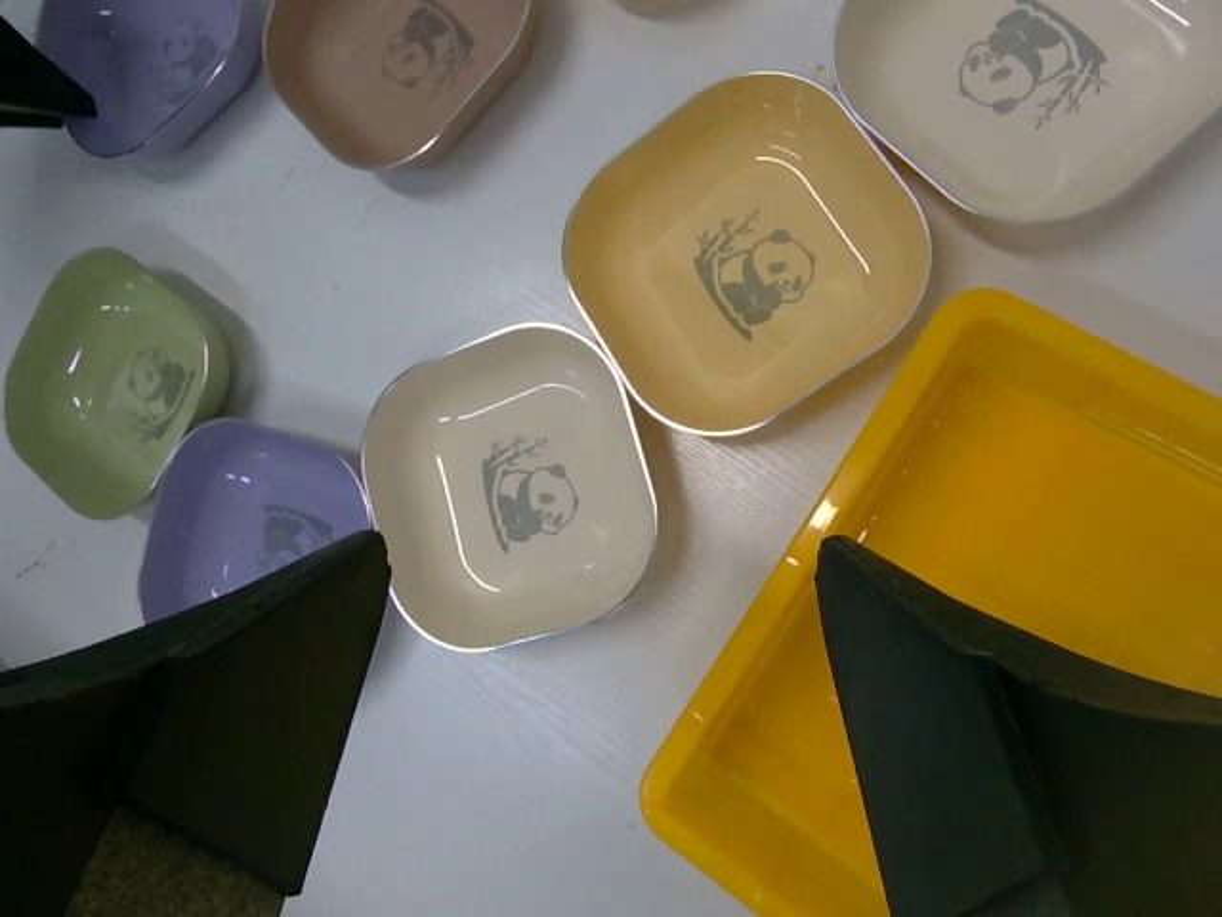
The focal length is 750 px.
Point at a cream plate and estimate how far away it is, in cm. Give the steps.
Location: (506, 476)
Endpoints: (469, 343), (547, 633)
Size in pixels = sqrt((547 - 469)^2 + (633 - 343)^2) = 300 px
True size ≈ 14.6 cm
Distance = focal length * true size / size in pixels = 750 * 14.6 / 300 = 36.5 cm
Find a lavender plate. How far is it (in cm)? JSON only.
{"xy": [256, 497], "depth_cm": 43.5}
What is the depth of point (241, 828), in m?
0.09
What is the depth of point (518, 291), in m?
0.39
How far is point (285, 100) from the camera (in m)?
0.41
